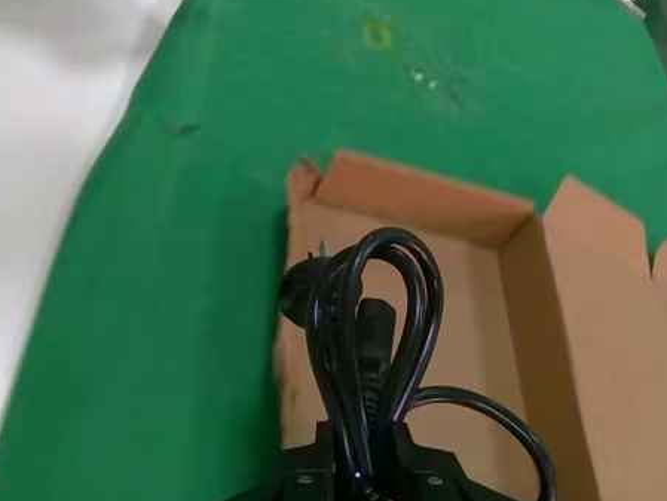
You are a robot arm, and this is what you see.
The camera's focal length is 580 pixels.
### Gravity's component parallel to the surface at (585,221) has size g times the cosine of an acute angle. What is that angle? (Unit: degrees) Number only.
67

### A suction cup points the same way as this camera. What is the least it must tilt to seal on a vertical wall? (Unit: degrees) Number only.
53

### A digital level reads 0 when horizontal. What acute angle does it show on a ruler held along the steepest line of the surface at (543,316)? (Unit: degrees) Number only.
84

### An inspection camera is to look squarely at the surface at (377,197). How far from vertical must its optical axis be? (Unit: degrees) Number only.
83

